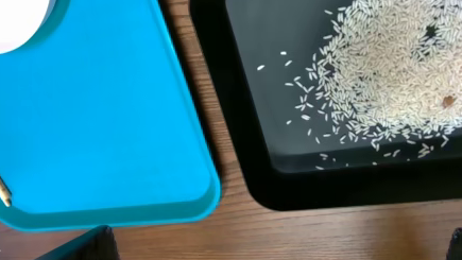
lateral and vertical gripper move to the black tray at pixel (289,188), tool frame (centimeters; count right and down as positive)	1, 11
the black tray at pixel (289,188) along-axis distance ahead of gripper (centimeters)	18
